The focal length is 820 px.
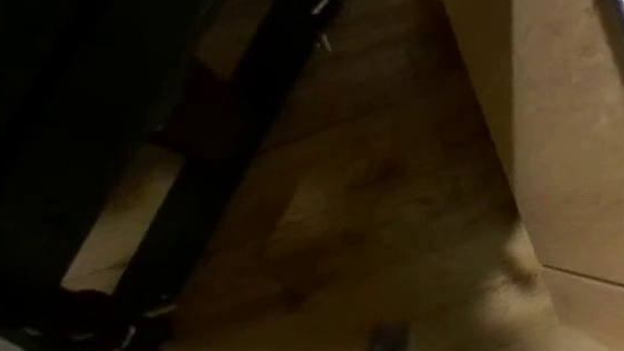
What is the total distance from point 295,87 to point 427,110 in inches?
7.59

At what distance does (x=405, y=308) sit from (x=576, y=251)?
43.4cm

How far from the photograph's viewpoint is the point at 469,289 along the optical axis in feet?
3.945

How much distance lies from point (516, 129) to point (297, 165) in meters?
0.417

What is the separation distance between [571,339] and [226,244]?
0.511m

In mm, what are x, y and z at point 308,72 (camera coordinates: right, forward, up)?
(-1, 1230, 146)

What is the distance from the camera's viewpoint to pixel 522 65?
2.469 feet

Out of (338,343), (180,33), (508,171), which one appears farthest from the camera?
(338,343)

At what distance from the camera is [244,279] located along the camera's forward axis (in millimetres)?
1217

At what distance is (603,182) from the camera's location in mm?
621

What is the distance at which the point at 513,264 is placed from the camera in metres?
1.203

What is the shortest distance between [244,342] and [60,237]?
2.749 ft

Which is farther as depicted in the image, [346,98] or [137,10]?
[346,98]

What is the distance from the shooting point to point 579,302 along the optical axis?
2.963 ft

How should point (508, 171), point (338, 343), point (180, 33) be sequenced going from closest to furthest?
point (180, 33), point (508, 171), point (338, 343)

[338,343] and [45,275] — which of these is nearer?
[45,275]

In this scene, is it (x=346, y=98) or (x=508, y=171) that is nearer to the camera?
(x=508, y=171)

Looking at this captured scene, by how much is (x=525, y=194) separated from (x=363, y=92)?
1.109 ft

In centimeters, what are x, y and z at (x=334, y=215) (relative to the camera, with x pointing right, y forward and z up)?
(3.4, 121.6, -5.8)

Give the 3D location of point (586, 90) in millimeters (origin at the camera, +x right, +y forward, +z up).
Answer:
(195, 575, 62)

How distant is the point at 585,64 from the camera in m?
0.558

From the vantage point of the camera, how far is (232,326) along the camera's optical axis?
3.992 feet

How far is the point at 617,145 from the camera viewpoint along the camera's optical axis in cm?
54.8
